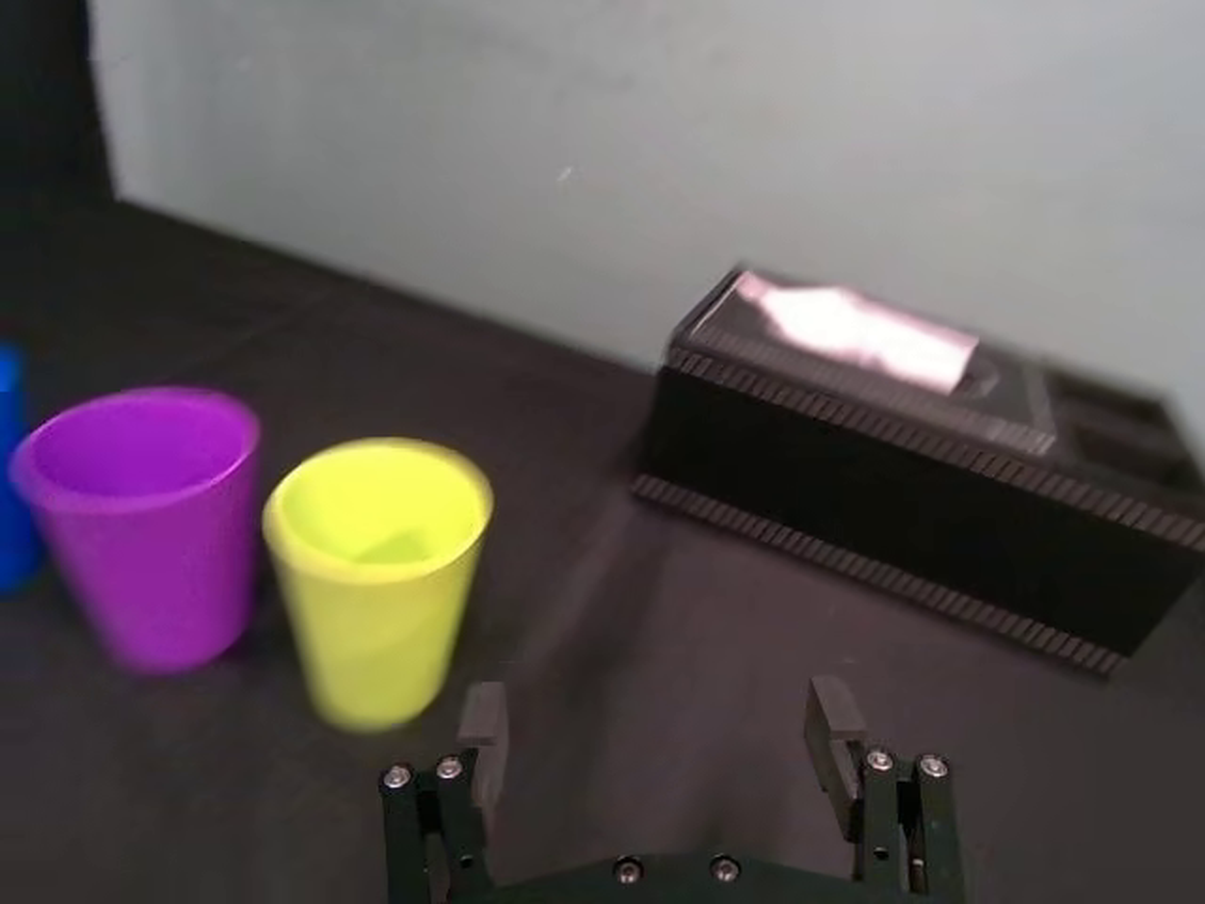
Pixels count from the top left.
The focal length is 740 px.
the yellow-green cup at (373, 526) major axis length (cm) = 10
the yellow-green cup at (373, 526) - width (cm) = 6
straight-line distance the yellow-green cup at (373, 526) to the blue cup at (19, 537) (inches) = 5
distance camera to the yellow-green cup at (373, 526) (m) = 0.26
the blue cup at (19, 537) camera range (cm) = 27
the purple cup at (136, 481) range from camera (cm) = 26
